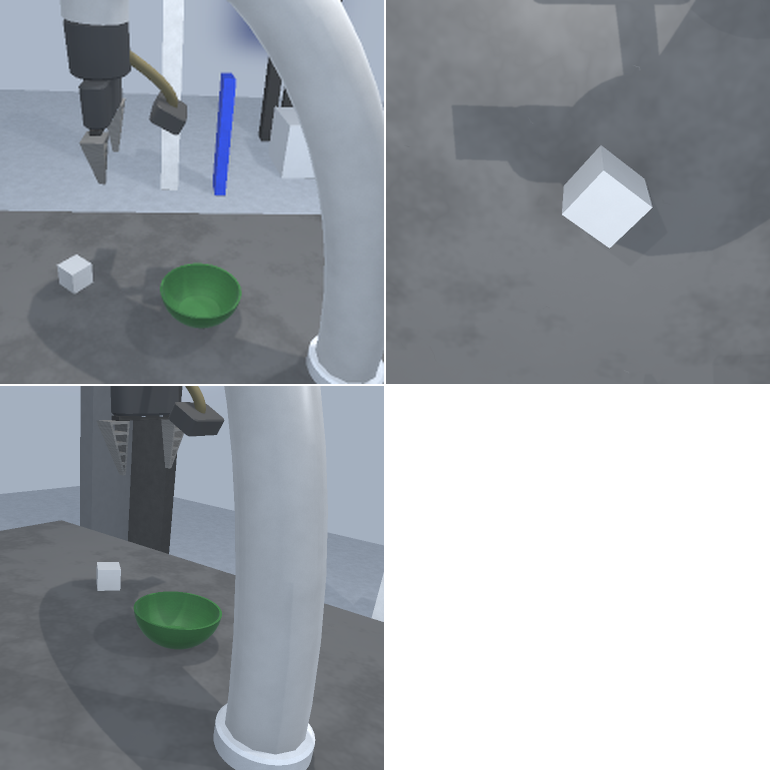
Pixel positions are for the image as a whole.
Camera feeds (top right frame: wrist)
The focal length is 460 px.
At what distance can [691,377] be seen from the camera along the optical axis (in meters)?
0.37

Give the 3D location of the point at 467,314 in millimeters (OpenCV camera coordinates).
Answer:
(-82, 91, 339)

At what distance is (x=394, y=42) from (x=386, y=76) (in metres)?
0.02

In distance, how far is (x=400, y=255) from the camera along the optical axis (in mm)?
314

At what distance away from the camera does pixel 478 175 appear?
285mm

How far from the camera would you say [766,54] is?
25.0cm

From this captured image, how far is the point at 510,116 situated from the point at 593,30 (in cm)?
6.7

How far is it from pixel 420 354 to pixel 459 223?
0.430ft

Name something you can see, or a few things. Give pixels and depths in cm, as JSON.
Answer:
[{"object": "block", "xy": [606, 197], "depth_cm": 25.1}]

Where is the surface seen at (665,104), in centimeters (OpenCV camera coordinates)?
(4.9, -4.9, 26.3)

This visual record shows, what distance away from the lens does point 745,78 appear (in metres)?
0.26

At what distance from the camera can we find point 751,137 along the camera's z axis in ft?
0.89

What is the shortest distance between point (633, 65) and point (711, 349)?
0.734 ft

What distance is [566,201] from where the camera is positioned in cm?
26.3

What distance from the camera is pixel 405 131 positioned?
271 mm
